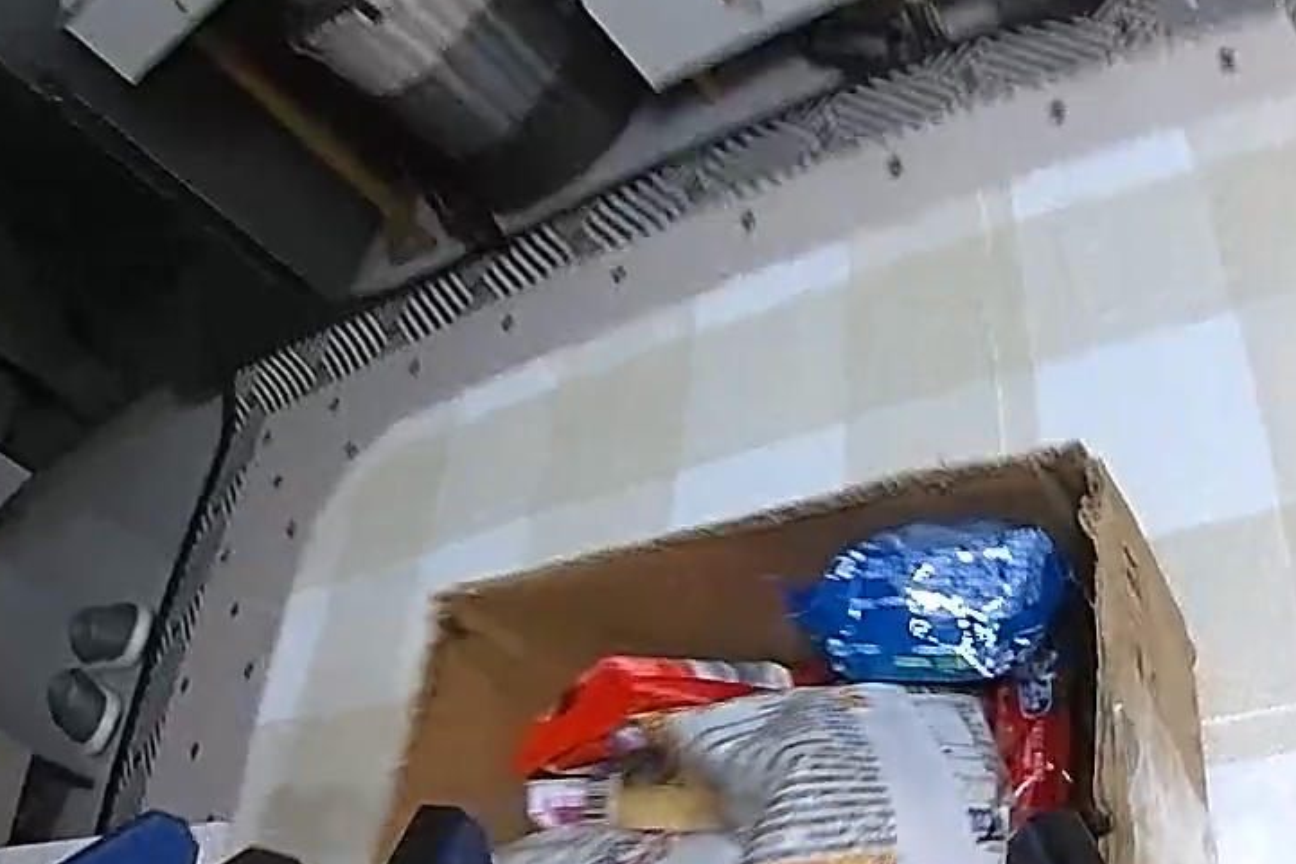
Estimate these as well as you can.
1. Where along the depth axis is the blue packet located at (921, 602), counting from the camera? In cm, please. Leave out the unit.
22.8
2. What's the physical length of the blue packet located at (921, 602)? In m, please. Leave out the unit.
0.060
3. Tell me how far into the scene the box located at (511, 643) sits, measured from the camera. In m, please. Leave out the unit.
0.330
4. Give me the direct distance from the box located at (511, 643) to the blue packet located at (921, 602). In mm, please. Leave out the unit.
148
